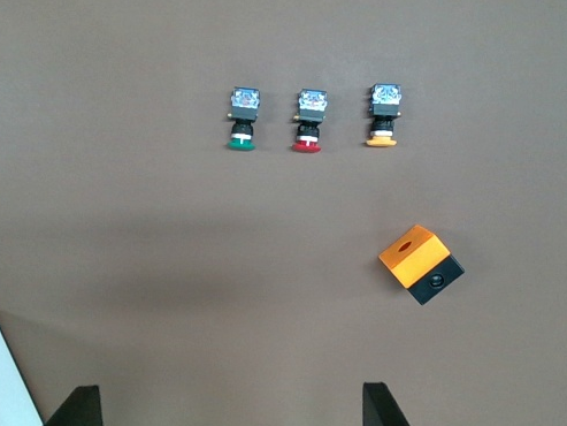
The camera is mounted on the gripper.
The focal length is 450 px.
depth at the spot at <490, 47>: 61 cm.
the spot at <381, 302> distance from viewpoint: 66 cm.
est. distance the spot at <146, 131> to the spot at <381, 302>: 42 cm.
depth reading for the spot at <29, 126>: 61 cm.
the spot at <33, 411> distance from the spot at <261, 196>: 50 cm.
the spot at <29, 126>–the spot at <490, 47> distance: 64 cm.
